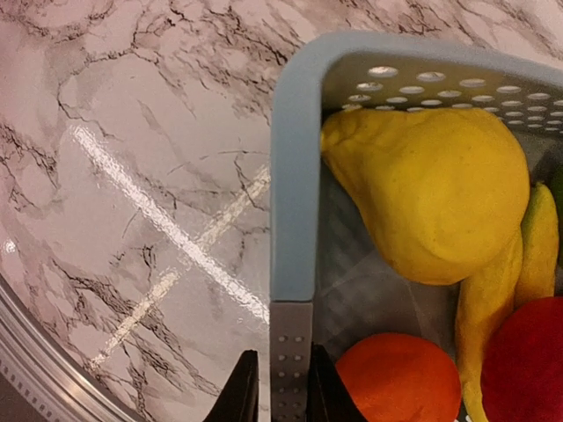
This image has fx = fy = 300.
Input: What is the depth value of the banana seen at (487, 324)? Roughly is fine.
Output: It's 0.12 meters away.
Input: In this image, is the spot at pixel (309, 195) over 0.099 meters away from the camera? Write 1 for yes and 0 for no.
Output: 0
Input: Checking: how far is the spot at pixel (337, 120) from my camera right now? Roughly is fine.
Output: About 0.11 meters from the camera.
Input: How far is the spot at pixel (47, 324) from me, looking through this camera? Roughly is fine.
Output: Roughly 0.18 meters.
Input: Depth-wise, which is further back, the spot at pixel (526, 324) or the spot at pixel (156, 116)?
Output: The spot at pixel (156, 116) is farther.
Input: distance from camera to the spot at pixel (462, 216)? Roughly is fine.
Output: Roughly 0.08 meters.
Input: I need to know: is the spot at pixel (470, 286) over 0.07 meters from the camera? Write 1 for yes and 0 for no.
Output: 1
